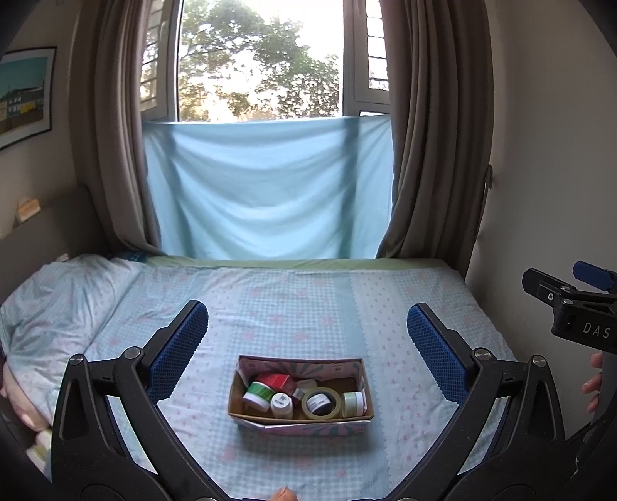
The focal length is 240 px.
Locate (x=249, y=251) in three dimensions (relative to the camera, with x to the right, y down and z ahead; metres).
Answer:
(-0.330, 0.084, 1.289)

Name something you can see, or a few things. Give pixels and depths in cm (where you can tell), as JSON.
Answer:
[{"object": "bed", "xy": [309, 308], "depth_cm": 80.8}, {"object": "window", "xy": [262, 62]}, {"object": "blue cloth", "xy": [266, 189], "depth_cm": 113.9}, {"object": "box", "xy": [301, 418]}]

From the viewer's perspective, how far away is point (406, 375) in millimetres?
554

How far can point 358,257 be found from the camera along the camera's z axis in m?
1.327

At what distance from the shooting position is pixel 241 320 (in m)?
0.754

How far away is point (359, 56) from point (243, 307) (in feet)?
3.894

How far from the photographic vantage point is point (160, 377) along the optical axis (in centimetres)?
6.4

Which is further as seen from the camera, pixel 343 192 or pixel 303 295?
pixel 343 192

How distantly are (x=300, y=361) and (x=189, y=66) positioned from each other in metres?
1.363

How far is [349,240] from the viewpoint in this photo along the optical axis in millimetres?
1277

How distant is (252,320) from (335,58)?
117.9cm

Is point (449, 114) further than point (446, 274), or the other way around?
point (446, 274)

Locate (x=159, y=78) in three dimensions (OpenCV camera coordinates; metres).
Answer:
(-0.776, -0.817, 0.841)

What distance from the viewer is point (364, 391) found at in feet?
1.498

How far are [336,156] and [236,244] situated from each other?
0.704 m

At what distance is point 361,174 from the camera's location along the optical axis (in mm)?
1106

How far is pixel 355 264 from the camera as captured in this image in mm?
1029

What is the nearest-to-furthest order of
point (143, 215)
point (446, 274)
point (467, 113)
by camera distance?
1. point (467, 113)
2. point (446, 274)
3. point (143, 215)
